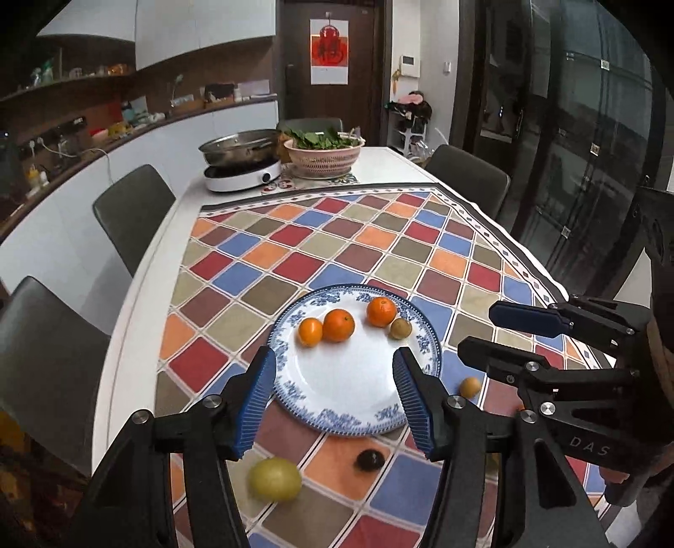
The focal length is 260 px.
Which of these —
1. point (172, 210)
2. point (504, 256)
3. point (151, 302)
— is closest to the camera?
point (151, 302)

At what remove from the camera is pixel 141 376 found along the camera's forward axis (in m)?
0.273

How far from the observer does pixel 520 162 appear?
116.3cm

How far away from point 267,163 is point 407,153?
165.6cm

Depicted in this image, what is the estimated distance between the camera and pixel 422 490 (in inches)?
7.54

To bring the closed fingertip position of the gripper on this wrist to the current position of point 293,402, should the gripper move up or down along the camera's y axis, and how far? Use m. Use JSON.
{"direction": "down", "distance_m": 0.090}

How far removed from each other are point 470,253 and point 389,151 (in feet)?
2.552

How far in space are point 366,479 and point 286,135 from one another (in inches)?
35.34

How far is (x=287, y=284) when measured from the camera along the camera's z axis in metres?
0.409

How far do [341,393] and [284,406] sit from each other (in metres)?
0.066

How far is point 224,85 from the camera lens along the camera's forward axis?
137.9cm

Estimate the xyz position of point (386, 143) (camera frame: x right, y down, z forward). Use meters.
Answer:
(0.479, -1.302, 2.070)

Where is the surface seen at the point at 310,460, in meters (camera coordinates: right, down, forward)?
(-0.024, 0.178, 0.221)

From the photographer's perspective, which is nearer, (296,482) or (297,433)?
(296,482)

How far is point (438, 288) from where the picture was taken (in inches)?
15.83

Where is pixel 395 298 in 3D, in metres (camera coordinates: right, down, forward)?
(0.088, 0.017, 0.366)

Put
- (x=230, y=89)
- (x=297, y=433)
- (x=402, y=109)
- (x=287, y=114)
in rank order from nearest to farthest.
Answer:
(x=297, y=433)
(x=230, y=89)
(x=402, y=109)
(x=287, y=114)

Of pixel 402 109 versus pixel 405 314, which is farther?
pixel 402 109

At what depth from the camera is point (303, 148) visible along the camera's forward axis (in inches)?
29.48

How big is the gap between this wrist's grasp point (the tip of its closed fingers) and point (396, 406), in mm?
171

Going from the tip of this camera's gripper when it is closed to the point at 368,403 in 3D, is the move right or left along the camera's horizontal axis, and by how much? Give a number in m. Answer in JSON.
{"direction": "right", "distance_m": 0.038}

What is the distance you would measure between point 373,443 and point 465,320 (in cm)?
22.6

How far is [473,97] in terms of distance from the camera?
130.8cm

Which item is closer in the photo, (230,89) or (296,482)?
(296,482)

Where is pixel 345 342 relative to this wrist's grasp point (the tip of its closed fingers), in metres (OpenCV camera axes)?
(0.014, 0.037, 0.195)

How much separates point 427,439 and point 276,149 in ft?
2.627

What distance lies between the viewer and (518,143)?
1116 mm
